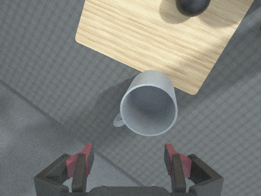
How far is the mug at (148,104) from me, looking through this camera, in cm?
roughly 38.3 cm

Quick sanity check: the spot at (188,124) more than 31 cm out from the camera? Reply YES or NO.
YES

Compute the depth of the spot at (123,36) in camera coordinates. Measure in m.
roughly 0.346 m

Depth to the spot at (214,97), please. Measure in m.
roughly 0.359 m

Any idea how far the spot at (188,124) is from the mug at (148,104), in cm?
roughly 9.5 cm

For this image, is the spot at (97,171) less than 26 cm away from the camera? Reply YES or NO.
NO

